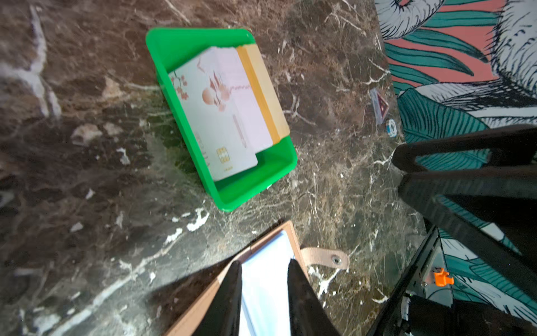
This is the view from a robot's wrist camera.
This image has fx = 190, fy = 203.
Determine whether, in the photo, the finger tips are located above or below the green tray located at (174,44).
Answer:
The finger tips appear below the green tray located at (174,44) in the photo.
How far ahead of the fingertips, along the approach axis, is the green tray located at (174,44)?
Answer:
104 mm from the fingertips.
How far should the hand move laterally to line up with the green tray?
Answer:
Around 65 mm to the left.
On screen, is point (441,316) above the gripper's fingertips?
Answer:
No.
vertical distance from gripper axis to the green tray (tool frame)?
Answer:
98 mm up in the tool frame.
